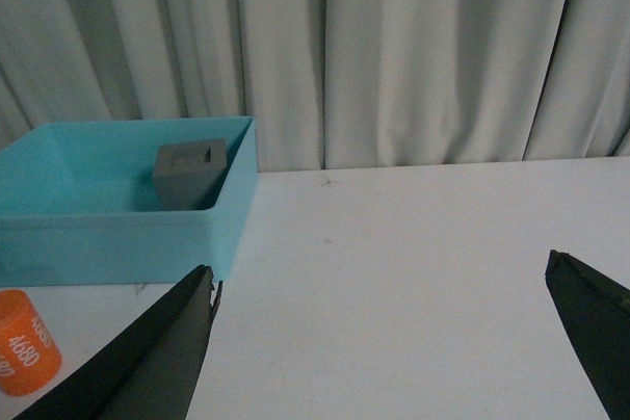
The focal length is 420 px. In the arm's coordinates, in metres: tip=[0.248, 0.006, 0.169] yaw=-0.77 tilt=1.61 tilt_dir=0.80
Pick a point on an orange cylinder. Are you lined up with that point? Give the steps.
Orange cylinder: at (28, 352)
Spot straight below the gripper: below the picture
Error right in the picture: about -0.266 m
Error up in the picture: about 0.155 m
Picture right, in the arm's axes = (cos(yaw), sin(yaw)) = (cos(-0.77), sin(-0.77)) = (0.718, -0.696)
Picture up, in the arm's axes = (-sin(yaw), cos(yaw)) = (0.696, 0.718)
Move = error right * picture right + error up * picture up = -0.266 * (0.718, -0.696) + 0.155 * (0.696, 0.718) = (-0.083, 0.296) m
New position = tip + move = (0.248, 0.006) + (-0.083, 0.296) = (0.165, 0.302) m
Length of the move = sqrt((-0.083)^2 + 0.296^2) = 0.307 m
Lined up (within 0.02 m)? 0.307 >= 0.02, so no
